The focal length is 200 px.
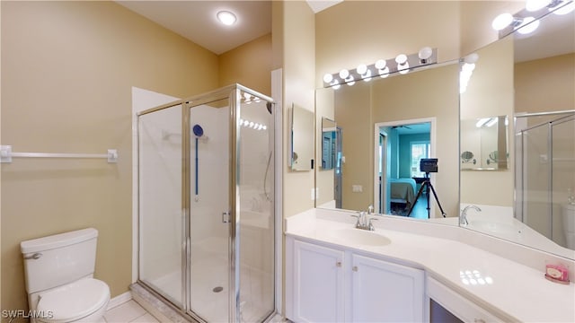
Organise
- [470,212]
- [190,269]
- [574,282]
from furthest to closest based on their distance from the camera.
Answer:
[190,269] → [470,212] → [574,282]

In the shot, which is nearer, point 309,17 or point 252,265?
point 252,265

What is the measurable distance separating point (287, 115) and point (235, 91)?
0.47m

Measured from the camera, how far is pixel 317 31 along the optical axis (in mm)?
2127

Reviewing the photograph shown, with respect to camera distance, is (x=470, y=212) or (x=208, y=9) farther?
(x=208, y=9)

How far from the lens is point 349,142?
1.96 metres

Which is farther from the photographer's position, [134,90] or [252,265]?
[134,90]

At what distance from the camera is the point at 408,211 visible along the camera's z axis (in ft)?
5.51

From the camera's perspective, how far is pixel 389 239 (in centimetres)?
153

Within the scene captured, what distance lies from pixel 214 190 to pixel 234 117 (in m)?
0.73

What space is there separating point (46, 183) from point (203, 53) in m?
2.11

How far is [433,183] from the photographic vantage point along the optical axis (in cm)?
160

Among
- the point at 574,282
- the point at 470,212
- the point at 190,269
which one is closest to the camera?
the point at 574,282

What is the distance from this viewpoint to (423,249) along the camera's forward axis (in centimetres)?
134

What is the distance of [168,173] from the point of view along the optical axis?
6.87 feet

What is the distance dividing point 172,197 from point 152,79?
4.26 ft

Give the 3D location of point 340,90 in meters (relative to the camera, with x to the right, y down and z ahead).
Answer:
(0.52, -0.70, 1.99)

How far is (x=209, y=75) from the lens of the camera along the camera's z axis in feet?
9.14

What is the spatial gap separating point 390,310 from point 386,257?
32 cm

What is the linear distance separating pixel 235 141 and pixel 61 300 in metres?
1.56

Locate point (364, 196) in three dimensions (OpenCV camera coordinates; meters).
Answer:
(0.72, 0.32, 1.89)

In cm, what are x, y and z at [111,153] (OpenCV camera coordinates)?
(-164, -7, 189)

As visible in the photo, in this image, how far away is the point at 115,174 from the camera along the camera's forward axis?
1935mm
